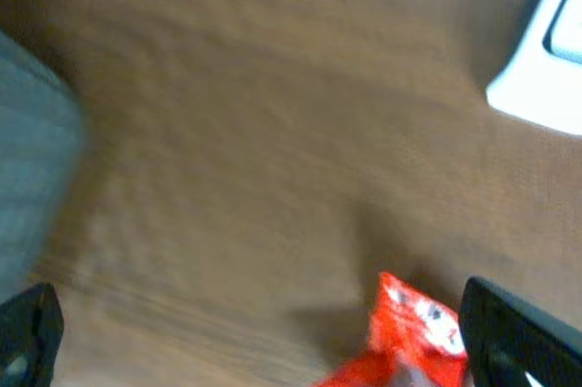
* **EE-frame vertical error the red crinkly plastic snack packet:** 19.7 cm down.
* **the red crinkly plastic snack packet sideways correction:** 11.5 cm right.
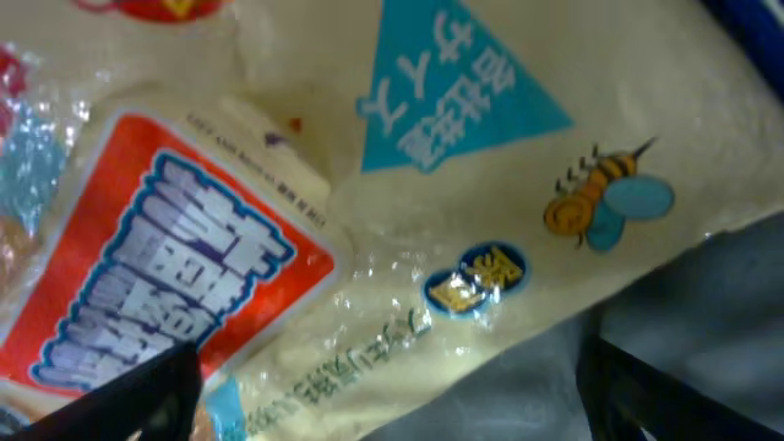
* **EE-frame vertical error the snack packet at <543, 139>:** 5.6 cm up.
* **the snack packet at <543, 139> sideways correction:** 2.5 cm right.
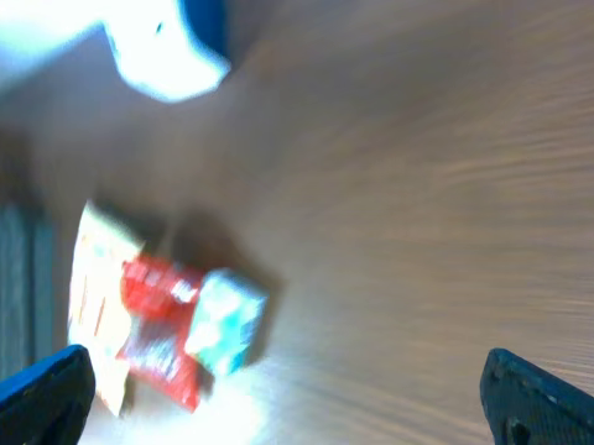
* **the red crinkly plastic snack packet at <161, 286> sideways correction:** 11.9 cm left.
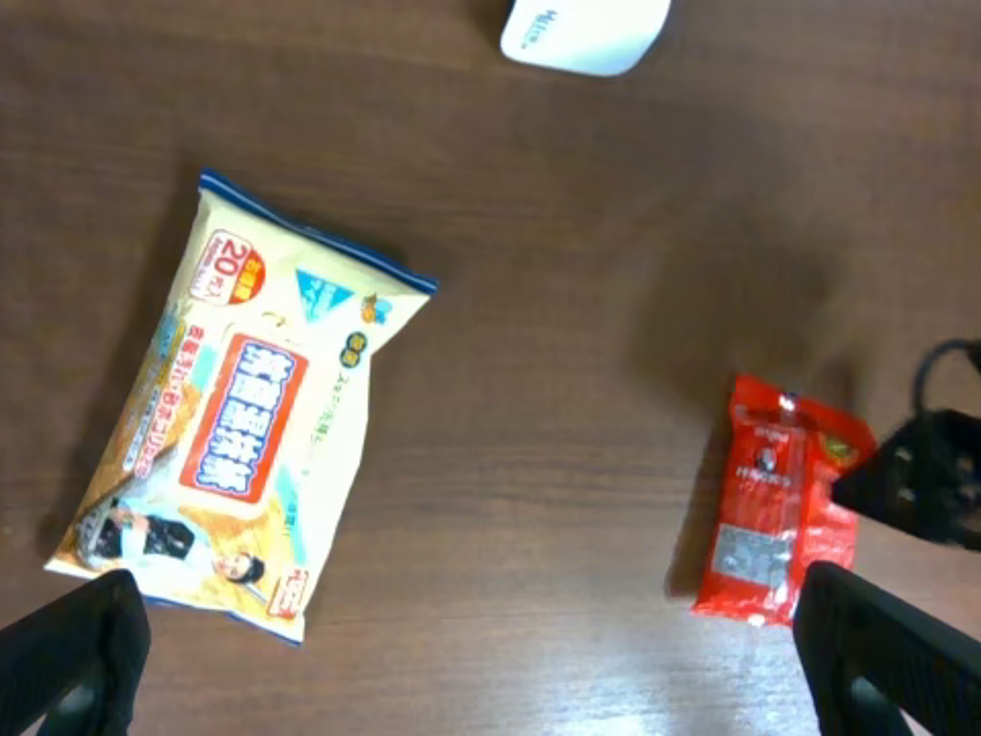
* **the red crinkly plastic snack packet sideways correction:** 20.6 cm right.
